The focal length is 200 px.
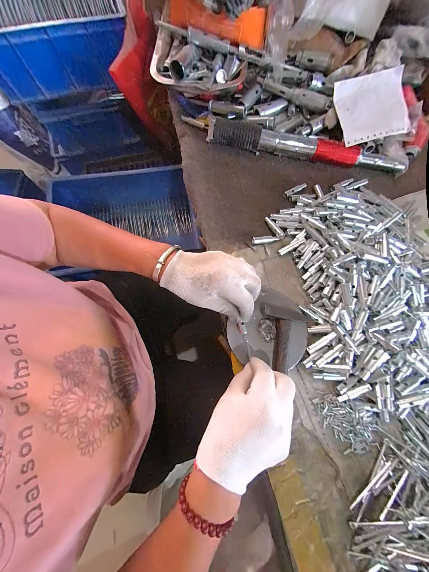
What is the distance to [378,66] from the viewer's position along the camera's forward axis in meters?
0.373

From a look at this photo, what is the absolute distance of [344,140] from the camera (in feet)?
1.224

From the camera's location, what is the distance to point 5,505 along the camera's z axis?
0.148 m

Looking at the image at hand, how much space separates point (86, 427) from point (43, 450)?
37 millimetres

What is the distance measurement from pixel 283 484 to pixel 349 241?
36.5 centimetres

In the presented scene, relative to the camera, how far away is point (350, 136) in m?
0.371

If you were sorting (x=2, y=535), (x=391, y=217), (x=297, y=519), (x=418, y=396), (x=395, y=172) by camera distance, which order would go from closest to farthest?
1. (x=2, y=535)
2. (x=297, y=519)
3. (x=418, y=396)
4. (x=391, y=217)
5. (x=395, y=172)

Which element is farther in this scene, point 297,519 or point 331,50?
point 331,50

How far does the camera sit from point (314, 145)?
1.267 ft

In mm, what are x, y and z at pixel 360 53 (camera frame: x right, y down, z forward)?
(276, -440, 375)

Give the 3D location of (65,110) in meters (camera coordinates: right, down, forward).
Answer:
(-0.471, -0.555, 0.628)

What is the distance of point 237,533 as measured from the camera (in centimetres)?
45.2

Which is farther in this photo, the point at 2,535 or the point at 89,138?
the point at 89,138

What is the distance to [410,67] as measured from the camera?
394 mm

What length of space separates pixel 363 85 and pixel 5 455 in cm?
71.1

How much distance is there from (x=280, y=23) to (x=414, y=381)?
23.98 inches

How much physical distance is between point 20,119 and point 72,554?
1060mm

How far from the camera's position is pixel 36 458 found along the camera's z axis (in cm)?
17.4

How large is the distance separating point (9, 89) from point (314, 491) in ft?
3.844

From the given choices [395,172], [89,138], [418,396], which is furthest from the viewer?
[89,138]

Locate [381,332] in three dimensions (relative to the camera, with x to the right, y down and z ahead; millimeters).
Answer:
(249, 69, 296)

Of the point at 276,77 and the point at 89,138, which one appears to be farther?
the point at 89,138

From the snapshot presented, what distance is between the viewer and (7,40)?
0.493 metres
